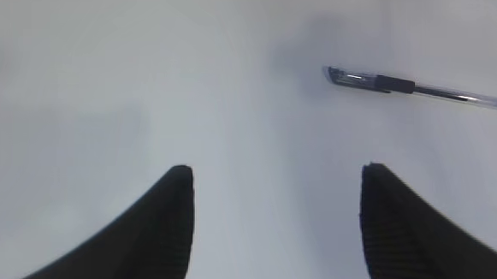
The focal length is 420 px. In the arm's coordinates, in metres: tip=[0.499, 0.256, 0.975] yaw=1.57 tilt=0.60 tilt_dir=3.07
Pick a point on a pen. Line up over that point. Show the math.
Pen: at (382, 84)
Where the gripper would land: (261, 187)
Error right in the picture ≈ 0.094 m
Error up in the picture ≈ 0.079 m
Picture right, in the arm's axes = (cos(yaw), sin(yaw)) = (cos(1.57), sin(1.57)) = (0.001, 1.000)
Picture up, in the arm's axes = (-sin(yaw), cos(yaw)) = (-1.000, 0.001)
Move = error right · picture right + error up · picture up = 0.094 · (0.001, 1.000) + 0.079 · (-1.000, 0.001) = (-0.079, 0.094) m
Goal = tip + move = (0.499, 0.256) + (-0.079, 0.094) = (0.420, 0.350) m
Length of the move = √((-0.079)² + 0.094²) = 0.123 m
Lined up before the move (within 0.02 m)? 0.123 ≥ 0.02, so no
